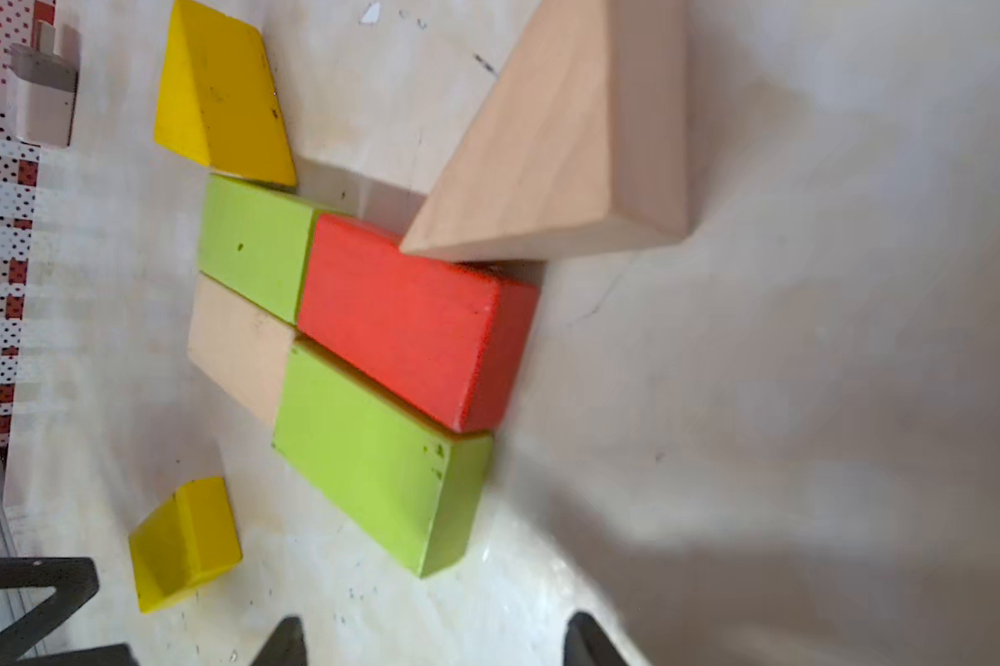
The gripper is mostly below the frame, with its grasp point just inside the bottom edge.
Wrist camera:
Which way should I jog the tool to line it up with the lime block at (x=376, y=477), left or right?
Left.
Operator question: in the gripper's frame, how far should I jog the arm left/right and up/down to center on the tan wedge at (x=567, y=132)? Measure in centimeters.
2.0 centimeters right; 7.7 centimeters up.
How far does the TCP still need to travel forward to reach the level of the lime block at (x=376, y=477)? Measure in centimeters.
3.8 centimeters.
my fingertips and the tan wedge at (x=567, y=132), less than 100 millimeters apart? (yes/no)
Yes.
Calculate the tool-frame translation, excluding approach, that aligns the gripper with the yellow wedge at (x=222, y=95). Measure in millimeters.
59 millimeters left; 74 millimeters up.
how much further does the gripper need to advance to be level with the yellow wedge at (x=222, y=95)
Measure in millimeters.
113 millimeters.
